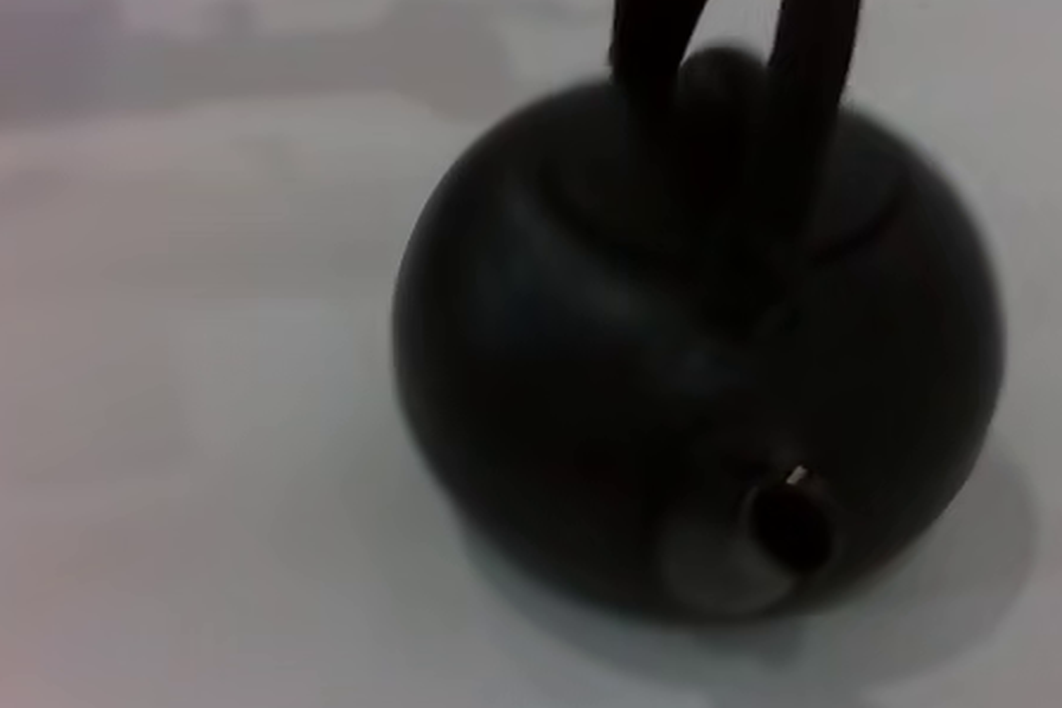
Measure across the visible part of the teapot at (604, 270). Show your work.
Real size: about 11.1 cm
Endpoints: (395, 330), (940, 175)
Size in pixels = sqrt((940 - 395)^2 + (330 - 175)^2) = 567 px
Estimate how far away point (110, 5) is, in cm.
48.7
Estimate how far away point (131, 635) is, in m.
0.289
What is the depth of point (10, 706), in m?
0.275
